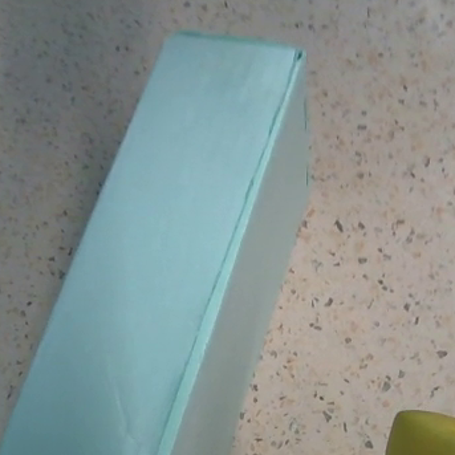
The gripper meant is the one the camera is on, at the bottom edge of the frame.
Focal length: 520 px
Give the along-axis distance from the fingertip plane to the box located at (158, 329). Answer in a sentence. The box located at (158, 329) lies ahead of the gripper tips, along the gripper axis, by 37 mm.
